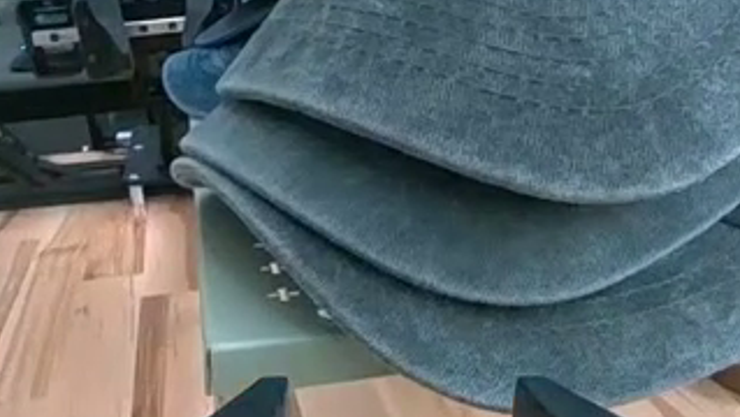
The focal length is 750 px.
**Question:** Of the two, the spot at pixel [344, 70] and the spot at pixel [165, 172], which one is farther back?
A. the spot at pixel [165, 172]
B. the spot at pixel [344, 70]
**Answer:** A

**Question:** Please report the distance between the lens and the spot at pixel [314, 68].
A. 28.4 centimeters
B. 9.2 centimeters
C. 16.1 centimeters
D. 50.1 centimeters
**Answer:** C

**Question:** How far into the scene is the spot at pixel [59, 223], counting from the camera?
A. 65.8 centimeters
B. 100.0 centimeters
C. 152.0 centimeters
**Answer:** A

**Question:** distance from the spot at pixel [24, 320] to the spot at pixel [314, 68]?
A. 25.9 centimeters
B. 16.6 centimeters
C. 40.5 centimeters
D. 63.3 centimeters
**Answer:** C

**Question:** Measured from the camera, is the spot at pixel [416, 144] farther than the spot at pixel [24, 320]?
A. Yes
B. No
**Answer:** B

